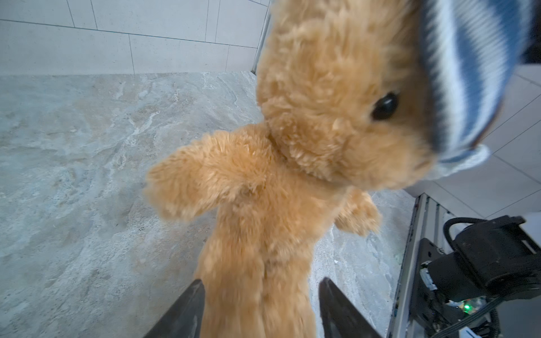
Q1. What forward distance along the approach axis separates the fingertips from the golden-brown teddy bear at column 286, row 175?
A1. 42 millimeters.

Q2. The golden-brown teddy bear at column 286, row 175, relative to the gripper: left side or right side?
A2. Right.

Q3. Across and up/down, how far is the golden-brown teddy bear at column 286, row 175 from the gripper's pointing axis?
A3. 17 millimeters to the right, then 38 millimeters up.

